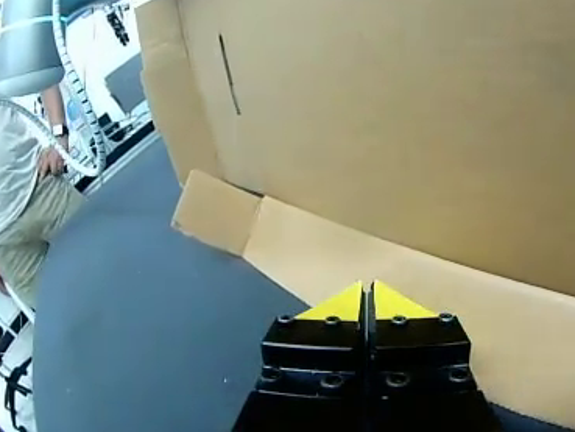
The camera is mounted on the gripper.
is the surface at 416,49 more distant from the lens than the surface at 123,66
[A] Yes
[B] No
[B] No
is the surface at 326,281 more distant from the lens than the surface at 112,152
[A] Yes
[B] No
[B] No
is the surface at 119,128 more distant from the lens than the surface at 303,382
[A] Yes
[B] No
[A] Yes
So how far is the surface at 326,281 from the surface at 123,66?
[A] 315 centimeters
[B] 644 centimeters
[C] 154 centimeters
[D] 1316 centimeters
[A] 315 centimeters
